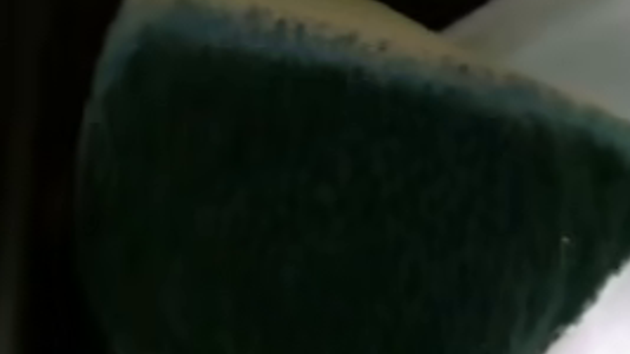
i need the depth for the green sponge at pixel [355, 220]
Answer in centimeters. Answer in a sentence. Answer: The camera's distance to the green sponge at pixel [355, 220] comes out to 7.6 cm.
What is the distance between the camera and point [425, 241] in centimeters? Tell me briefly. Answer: The scene depth at point [425, 241] is 7.6 cm.
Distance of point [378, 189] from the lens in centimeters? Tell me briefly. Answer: The range from the camera to point [378, 189] is 7.6 cm.
